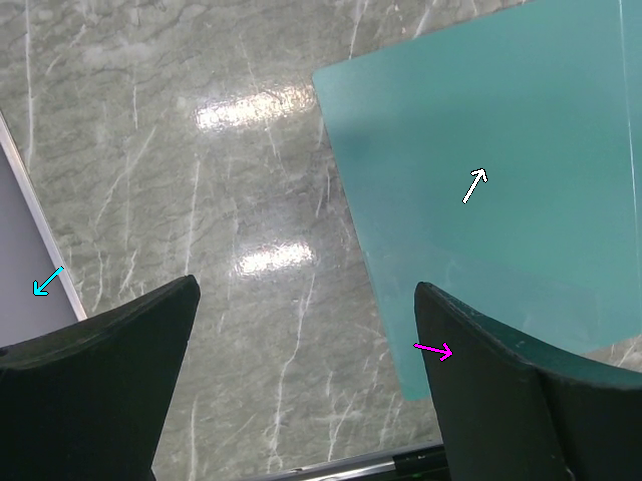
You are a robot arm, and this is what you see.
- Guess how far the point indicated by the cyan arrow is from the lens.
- approximately 32.7 centimetres
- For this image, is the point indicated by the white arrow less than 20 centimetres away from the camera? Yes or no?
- no
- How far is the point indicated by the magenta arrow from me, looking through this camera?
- approximately 10.9 centimetres
